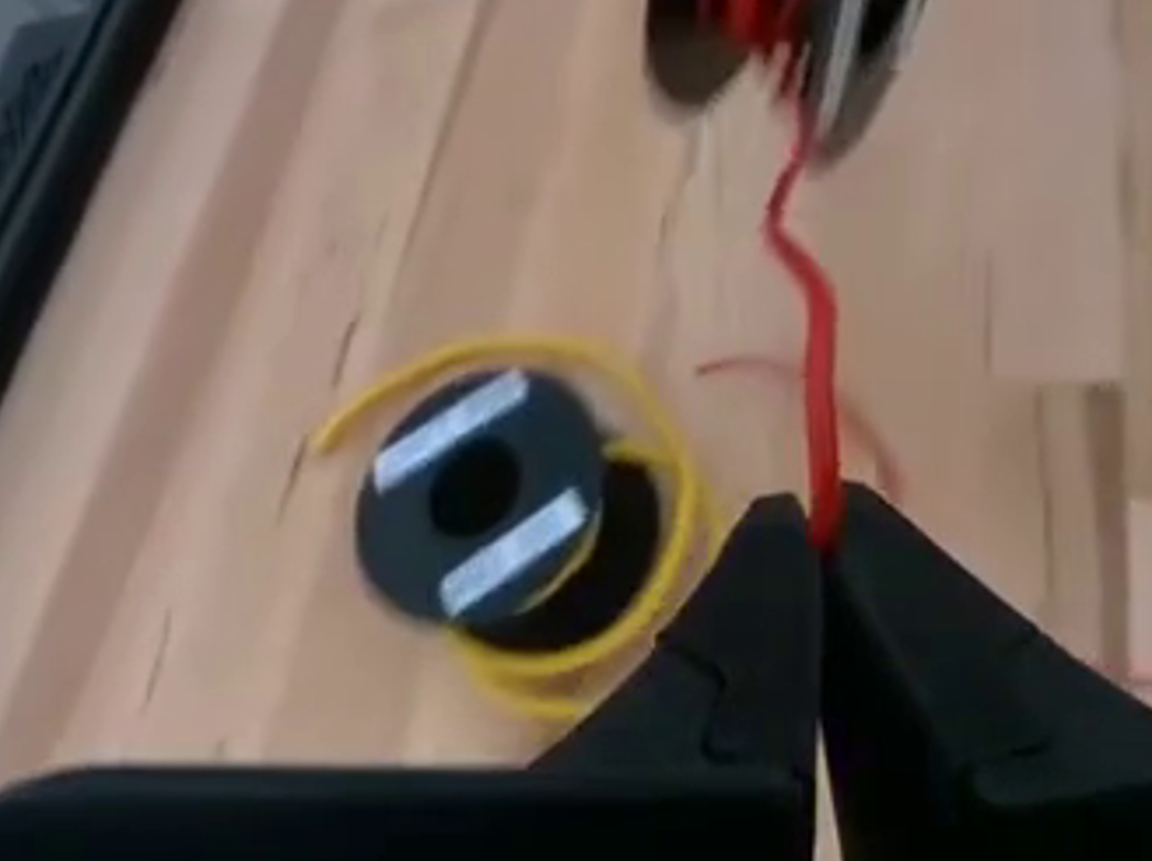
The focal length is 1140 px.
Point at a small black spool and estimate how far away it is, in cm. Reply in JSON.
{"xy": [484, 481], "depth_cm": 27.6}
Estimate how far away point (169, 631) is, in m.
0.323
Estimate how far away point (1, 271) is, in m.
0.385
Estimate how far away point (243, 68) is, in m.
0.429
